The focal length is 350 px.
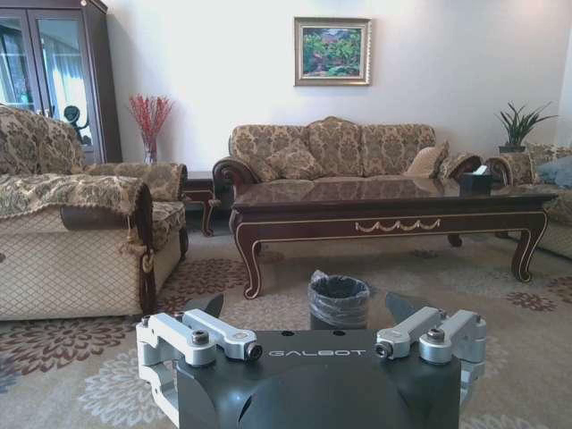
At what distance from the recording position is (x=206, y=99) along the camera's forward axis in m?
3.57

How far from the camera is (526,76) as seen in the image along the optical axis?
3.79 metres

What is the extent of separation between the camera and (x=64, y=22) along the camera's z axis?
295.9cm

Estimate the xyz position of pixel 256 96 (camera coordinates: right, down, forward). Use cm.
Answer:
(-32.5, -125.7, 360.9)

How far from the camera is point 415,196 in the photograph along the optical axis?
182.7 centimetres

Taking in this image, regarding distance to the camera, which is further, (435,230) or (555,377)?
(435,230)

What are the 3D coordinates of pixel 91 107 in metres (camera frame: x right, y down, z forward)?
(-1.742, -0.993, 3.102)

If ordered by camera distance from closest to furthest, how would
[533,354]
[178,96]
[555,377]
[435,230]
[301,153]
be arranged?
[555,377] < [533,354] < [435,230] < [301,153] < [178,96]

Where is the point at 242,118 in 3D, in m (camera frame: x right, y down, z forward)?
(-0.467, -1.046, 3.644)

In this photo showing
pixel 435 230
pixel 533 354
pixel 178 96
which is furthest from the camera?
pixel 178 96

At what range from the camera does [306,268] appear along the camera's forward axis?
7.416ft

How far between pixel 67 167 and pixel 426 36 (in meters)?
3.53

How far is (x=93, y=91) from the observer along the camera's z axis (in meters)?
3.08

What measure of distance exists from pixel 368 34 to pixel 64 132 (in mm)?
2934

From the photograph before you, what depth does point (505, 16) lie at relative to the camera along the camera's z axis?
364.7 cm

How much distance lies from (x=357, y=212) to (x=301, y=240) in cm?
31.6

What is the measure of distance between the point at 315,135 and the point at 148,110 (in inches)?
64.61

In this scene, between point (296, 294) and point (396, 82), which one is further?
point (396, 82)

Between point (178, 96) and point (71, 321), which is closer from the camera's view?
point (71, 321)

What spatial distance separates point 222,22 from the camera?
3.43m

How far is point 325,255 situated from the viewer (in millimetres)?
2520

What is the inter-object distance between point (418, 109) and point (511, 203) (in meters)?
2.23

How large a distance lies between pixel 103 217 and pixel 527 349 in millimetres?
1712
